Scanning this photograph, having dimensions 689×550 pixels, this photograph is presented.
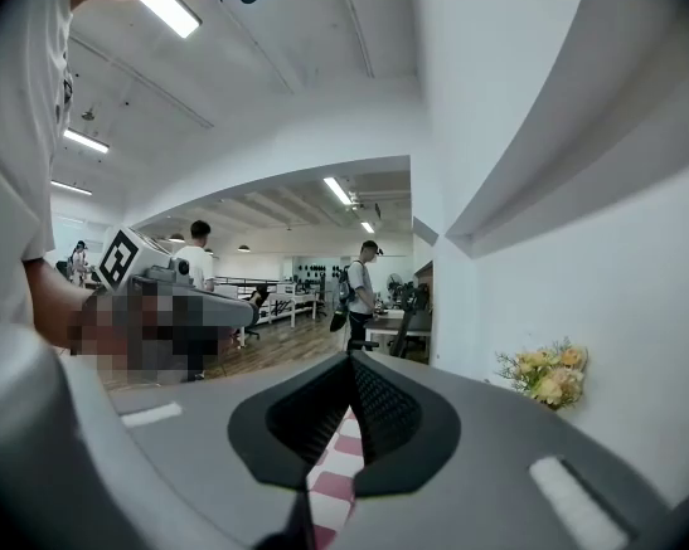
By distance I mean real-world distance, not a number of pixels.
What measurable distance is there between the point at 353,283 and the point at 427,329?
105.3cm

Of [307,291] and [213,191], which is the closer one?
[213,191]

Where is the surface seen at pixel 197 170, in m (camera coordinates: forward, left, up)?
(2.130, 2.130, 1.442)

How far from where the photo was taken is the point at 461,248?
3.336ft

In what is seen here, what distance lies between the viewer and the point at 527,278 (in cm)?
45.4

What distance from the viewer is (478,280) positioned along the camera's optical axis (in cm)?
90.9

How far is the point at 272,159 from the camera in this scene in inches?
65.17

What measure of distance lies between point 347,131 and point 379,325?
1.931 m

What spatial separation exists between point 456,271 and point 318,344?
3026mm

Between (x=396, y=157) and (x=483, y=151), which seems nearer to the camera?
(x=483, y=151)

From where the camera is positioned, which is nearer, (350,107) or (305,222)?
(350,107)

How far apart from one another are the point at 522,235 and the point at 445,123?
685mm

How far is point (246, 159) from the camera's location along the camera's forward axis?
5.862 feet

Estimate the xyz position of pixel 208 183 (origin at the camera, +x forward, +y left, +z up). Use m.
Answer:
(2.001, 1.752, 1.135)

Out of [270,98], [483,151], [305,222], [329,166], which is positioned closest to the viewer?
[483,151]

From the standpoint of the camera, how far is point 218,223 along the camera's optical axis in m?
5.001

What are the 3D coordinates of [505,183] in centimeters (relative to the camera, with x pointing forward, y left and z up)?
(40.2, -45.9, 25.7)

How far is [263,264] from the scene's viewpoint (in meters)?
5.070

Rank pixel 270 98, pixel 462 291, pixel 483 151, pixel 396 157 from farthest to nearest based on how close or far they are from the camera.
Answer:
1. pixel 270 98
2. pixel 396 157
3. pixel 462 291
4. pixel 483 151

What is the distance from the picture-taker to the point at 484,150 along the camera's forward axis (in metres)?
0.377

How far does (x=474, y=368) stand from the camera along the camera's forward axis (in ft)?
2.857

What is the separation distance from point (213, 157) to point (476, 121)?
114.33 inches

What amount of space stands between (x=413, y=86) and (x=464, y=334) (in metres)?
2.085
